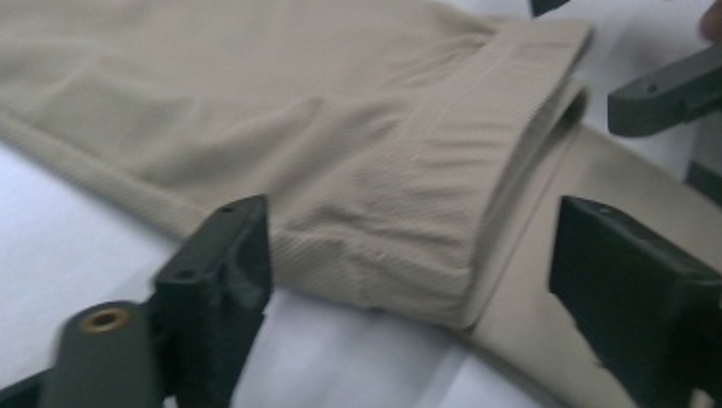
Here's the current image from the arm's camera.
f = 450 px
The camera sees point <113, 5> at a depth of 0.176 meters.
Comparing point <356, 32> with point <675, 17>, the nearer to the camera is point <356, 32>.
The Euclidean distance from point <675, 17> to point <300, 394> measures 0.293 meters.
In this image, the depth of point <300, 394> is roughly 0.110 meters.
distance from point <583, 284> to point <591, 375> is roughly 0.046 meters
